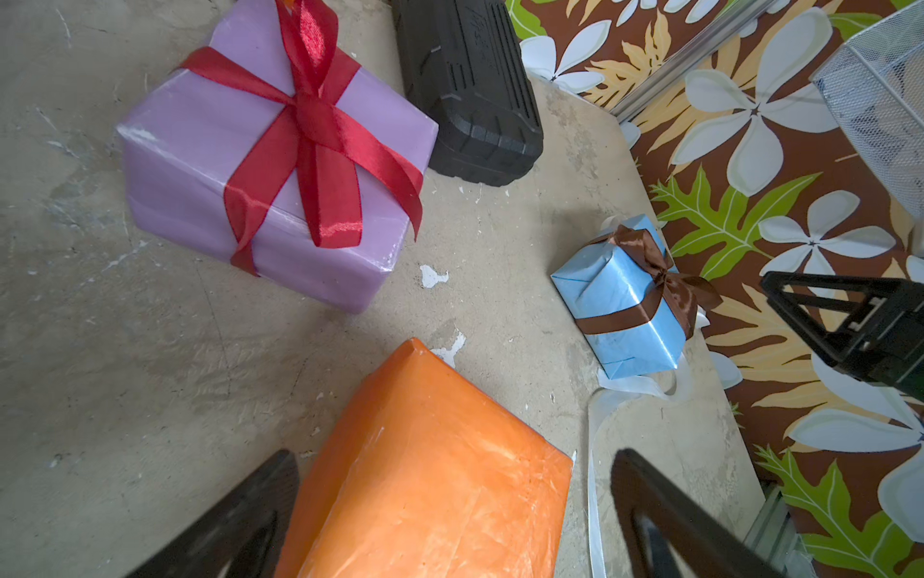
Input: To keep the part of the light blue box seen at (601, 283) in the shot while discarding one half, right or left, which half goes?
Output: left
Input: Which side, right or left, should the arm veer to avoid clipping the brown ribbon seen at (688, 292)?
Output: left
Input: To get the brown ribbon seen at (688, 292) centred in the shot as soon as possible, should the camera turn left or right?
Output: right
